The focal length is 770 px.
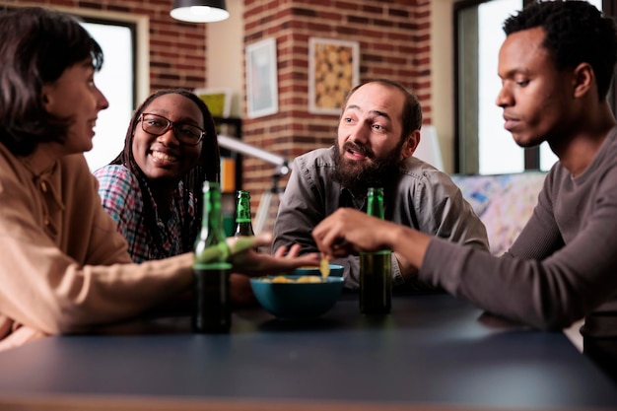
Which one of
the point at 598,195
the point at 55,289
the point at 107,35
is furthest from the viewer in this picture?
the point at 107,35

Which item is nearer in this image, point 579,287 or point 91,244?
point 579,287

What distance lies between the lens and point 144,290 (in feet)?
3.70

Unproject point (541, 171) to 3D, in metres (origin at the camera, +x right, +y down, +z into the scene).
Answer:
(1.16, -0.17, 3.86)

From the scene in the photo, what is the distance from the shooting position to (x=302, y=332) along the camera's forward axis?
117 centimetres

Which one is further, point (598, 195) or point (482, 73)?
point (482, 73)

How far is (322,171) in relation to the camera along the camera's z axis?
2.29 metres

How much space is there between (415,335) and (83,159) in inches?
29.2

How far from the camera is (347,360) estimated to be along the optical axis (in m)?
0.95

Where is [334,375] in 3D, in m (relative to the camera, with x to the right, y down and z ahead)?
(0.03, 0.19, 0.87)

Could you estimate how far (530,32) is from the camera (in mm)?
1461

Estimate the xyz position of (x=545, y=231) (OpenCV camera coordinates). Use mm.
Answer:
(520, 56, 1700)

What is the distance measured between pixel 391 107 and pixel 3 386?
66.1 inches

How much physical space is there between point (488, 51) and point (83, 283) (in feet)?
15.9

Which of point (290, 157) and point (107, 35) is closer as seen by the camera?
point (290, 157)

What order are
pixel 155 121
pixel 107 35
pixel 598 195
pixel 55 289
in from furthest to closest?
pixel 107 35
pixel 155 121
pixel 598 195
pixel 55 289

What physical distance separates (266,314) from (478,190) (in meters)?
2.93

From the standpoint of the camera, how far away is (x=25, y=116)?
49.3 inches

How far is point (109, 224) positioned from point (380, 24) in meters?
4.41

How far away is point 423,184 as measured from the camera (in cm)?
216

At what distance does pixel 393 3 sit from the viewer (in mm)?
5641

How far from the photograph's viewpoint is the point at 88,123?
1375 millimetres

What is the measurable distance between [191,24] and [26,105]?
5.49 meters
